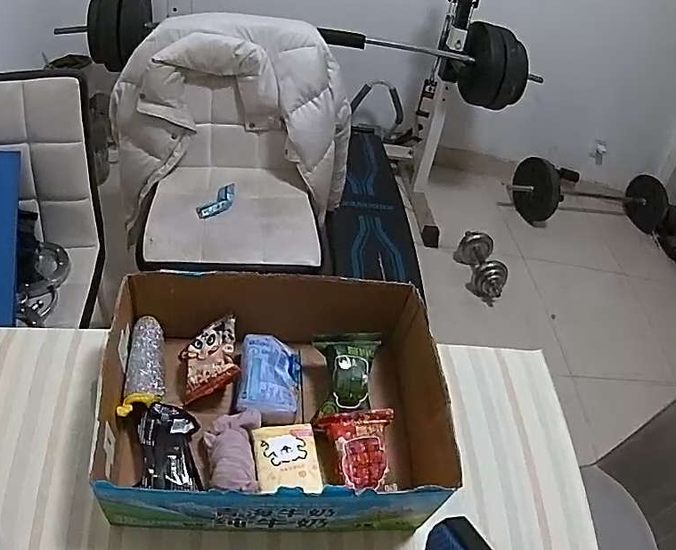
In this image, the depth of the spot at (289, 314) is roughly sixty-three centimetres.
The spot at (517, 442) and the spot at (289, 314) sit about thirty-three centimetres from each other.
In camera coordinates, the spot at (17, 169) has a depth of ninety-five centimetres.
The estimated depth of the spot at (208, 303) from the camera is sixty centimetres.
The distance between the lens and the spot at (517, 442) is sixty-four centimetres.
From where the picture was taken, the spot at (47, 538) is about forty-three centimetres away.
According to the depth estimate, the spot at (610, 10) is one hundred ninety-six centimetres from the camera.
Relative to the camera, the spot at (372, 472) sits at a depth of fifty-three centimetres.
